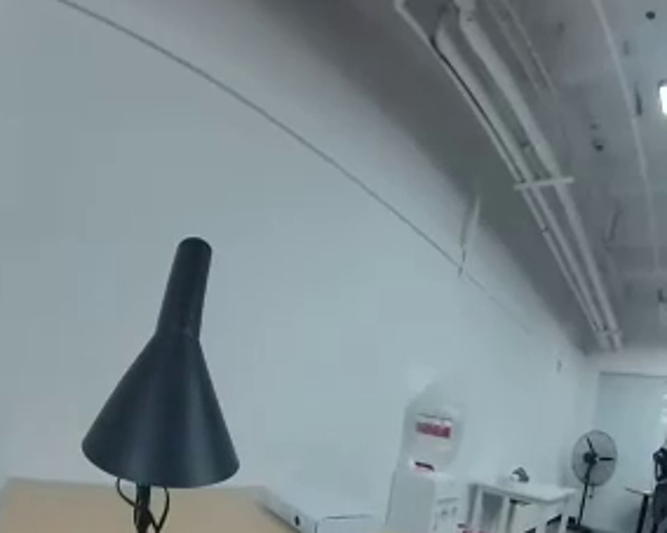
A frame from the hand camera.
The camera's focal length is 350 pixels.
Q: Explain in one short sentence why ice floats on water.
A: Ice floats because it is less dense than liquid water.
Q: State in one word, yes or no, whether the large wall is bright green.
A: No
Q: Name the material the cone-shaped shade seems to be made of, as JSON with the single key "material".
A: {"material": "metal"}
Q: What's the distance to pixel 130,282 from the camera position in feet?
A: 3.6 feet
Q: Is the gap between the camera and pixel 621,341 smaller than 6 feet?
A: no
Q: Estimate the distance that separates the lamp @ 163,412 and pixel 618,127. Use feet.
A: 12.2 feet
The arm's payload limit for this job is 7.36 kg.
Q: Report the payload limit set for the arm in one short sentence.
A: The arm's payload limit is 7.36 kg.
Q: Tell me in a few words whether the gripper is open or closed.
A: No gripper is visible
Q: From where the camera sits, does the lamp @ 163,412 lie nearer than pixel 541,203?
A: yes
